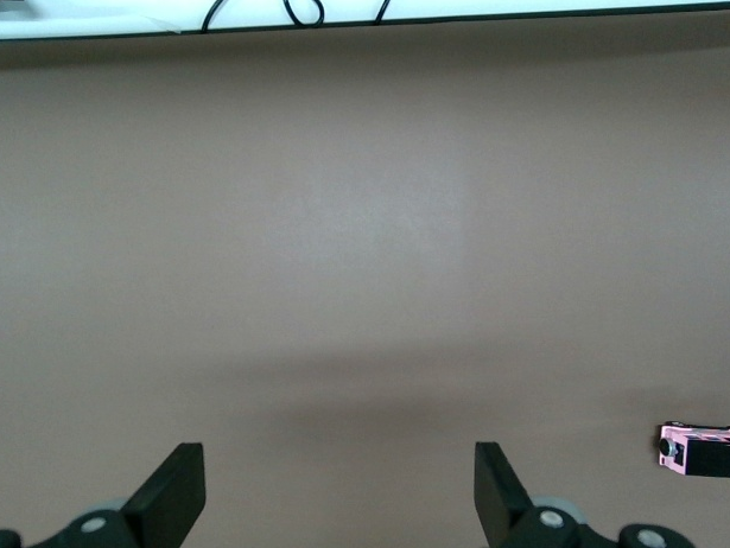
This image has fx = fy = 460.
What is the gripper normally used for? It is used for grasping and holding objects.
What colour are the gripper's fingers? Black
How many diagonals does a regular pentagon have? A regular pentagon has five diagonals.
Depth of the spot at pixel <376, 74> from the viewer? 584 millimeters.
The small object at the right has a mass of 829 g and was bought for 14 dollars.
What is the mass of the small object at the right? 829 g
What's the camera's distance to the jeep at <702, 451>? 527 millimeters.
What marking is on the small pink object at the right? Thin stripes
